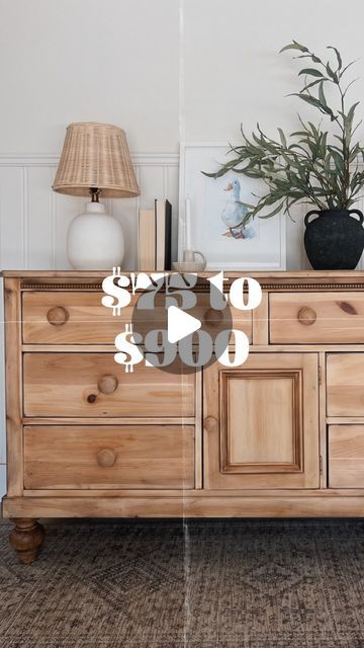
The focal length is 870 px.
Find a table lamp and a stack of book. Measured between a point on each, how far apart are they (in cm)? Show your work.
Table lamp: at (95, 179), depth ≈ 261.1 cm
Stack of book: at (155, 237), depth ≈ 270.1 cm
Gap across the image ≈ 24.1 cm
Depth gap = 270.1 - 261.1 = 9.0 cm
Total distance = √(gap across the image² + depth gap²) = √(24.1² + 9.0²) = 25.7 cm
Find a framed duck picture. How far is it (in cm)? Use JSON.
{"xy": [224, 215], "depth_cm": 286.9}
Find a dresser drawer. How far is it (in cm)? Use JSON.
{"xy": [101, 319], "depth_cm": 245.4}
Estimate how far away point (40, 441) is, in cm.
245.6
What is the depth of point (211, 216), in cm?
286.9
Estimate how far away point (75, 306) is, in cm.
245.3
